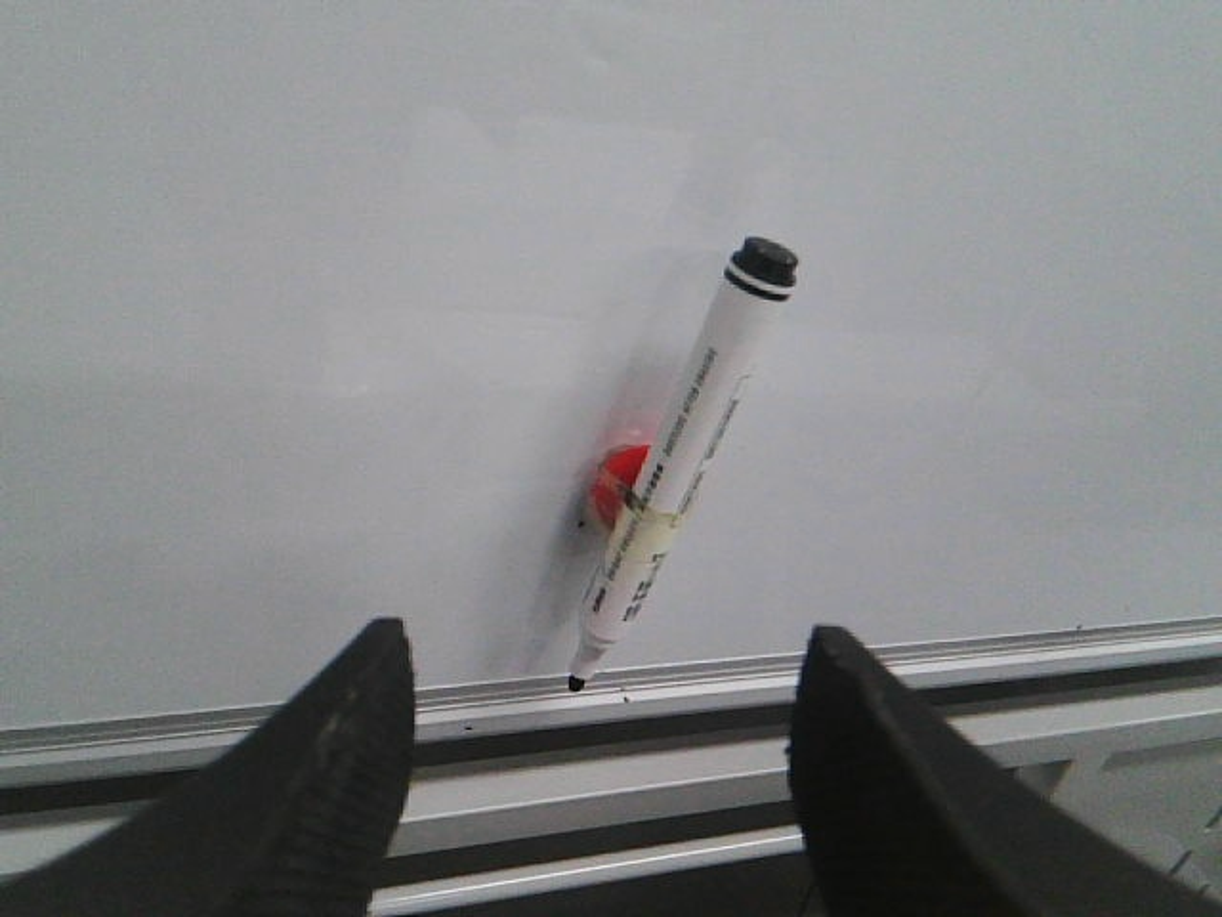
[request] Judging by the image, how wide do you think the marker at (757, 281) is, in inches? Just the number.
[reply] 0.6
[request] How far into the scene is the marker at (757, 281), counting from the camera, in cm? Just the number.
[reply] 20.1
